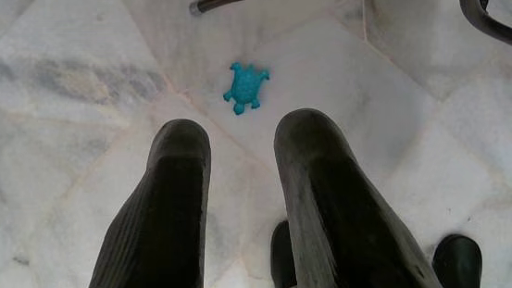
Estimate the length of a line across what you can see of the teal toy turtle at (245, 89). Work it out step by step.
Physical size ~ 8.5 cm
Edges: (239, 114), (251, 65)
Size in pixels = sqrt((251 - 239)**2 + (114 - 65)**2) = 50 px
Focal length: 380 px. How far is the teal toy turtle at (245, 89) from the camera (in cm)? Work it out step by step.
Depth = focal length * physical size / size in pixels = 380 * 8.5 / 50 = 64.6 cm
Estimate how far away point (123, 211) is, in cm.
7.3
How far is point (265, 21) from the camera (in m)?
0.641
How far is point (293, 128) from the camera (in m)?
0.094
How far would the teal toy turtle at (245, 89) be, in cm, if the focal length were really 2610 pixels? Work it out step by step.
Depth = focal length * physical size / size in pixels = 2610 * 8.5 / 50 = 443.7 cm
